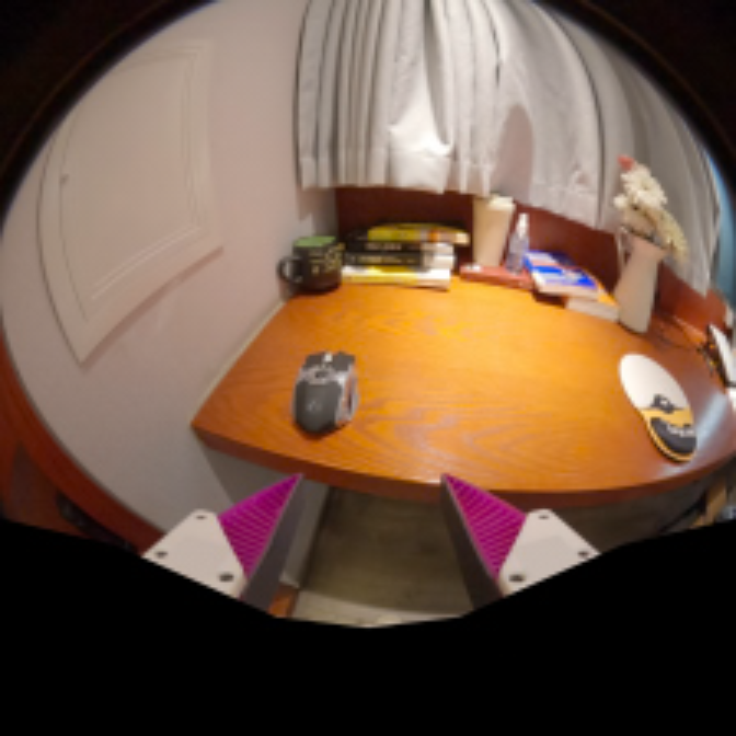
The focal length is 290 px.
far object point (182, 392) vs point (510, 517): Point (182, 392).
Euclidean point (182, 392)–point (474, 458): 338 mm.
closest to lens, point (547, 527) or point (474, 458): Point (547, 527).
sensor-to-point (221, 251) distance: 325 mm.
